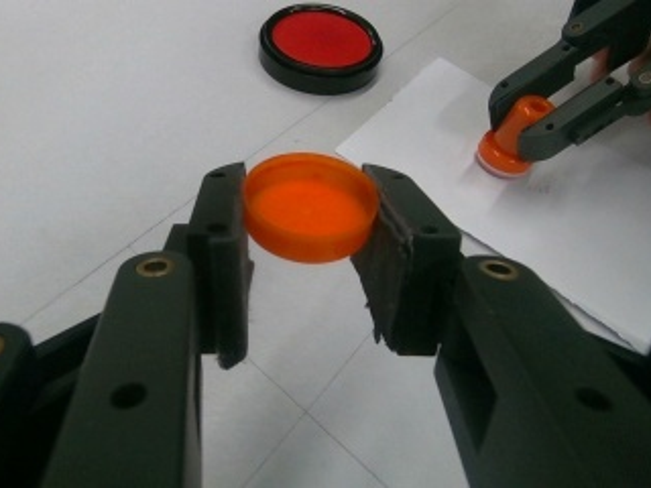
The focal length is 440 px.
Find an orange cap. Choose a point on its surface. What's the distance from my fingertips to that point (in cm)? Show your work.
Where the fingertips would meet: at (292, 225), depth ≈ 10.8 cm
Orange cap: at (499, 157), depth ≈ 20.5 cm
Ahead = object depth − fingertip depth = 20.5 − 10.8 = 9.7 cm
Right of the fingertips ≈ 10.1 cm
Down from the fingertips ≈ -3.6 cm
Straight-line distance = √(ahead² + right² + down²) = √(9.7² + 10.1² + (-3.6)²) = 14.5 cm
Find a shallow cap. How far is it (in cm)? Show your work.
Pixel: (322, 45)
Opposite edges: (261, 49), (381, 49)
Size in pixels = 381 − 261 = 120 px
Real size ≈ 6.6 cm
Depth = focal length × real size ÷ size in pixels = 440 × 6.6 ÷ 120 = 24.2 cm
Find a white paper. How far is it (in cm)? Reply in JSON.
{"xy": [595, 218], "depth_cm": 20.2}
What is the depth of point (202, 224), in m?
0.081
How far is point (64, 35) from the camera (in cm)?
24.9
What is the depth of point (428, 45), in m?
0.271
